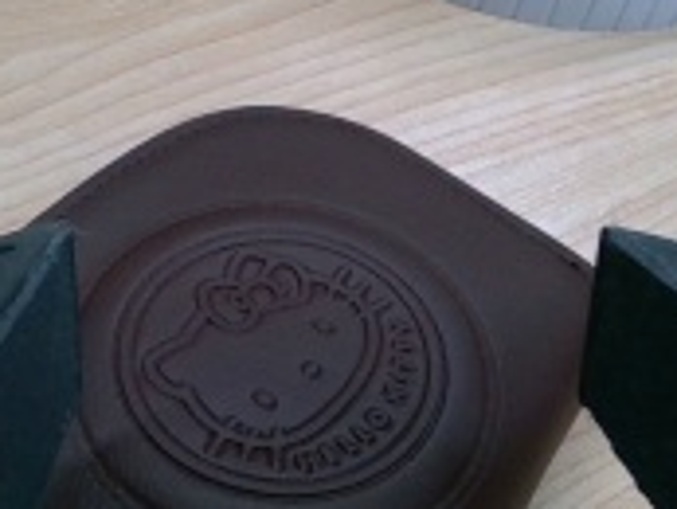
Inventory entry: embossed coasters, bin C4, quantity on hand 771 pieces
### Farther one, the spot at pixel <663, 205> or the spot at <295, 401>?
That's the spot at pixel <663, 205>.

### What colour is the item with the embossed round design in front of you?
It is dark brown.

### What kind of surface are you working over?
It is a light surface with a wood-grain pattern.

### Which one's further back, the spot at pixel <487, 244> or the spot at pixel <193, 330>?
I think the spot at pixel <487, 244>.

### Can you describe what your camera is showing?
I see a dark brown item with rounded corners, embossed with a Hello Kitty face in a circle, lying between my two dark gripper fingers, with part of a grey ribbed object at the top edge.

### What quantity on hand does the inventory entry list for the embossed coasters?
771 pieces

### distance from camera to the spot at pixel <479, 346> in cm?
13.4 centimetres from the camera.

